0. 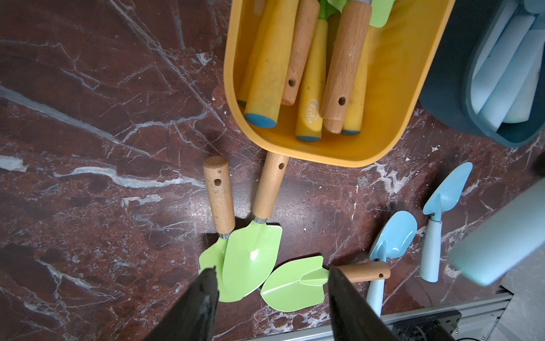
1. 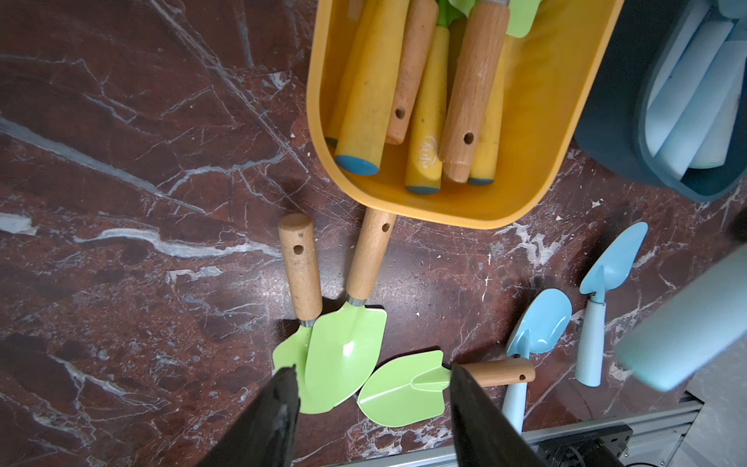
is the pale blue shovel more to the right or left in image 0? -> Right.
